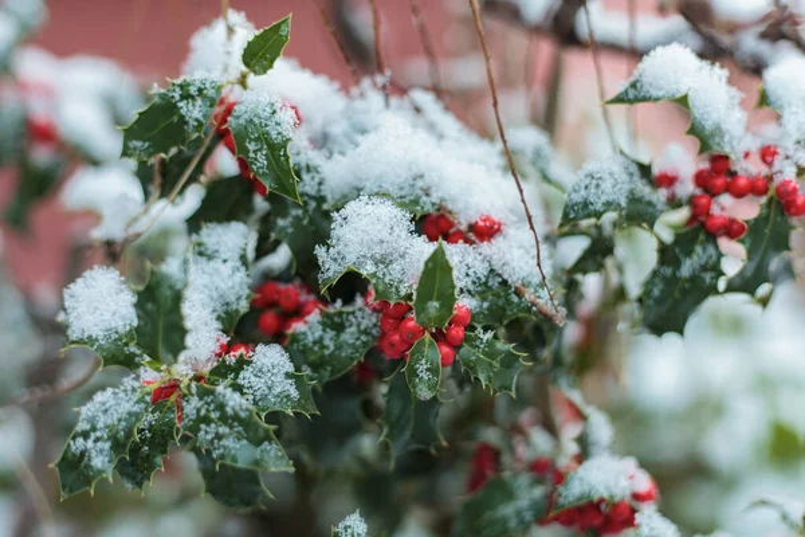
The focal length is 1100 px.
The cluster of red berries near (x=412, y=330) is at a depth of 0.46 m.
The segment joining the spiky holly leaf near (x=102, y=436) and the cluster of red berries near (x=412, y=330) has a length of 0.14 m.
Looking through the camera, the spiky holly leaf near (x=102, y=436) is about 0.47 m away.
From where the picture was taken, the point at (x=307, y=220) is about 0.52 m away.
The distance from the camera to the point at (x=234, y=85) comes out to 0.51 m.
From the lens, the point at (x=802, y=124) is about 0.52 m away.
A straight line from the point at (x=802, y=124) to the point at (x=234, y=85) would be 0.27 m long.
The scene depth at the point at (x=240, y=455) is 0.46 m.
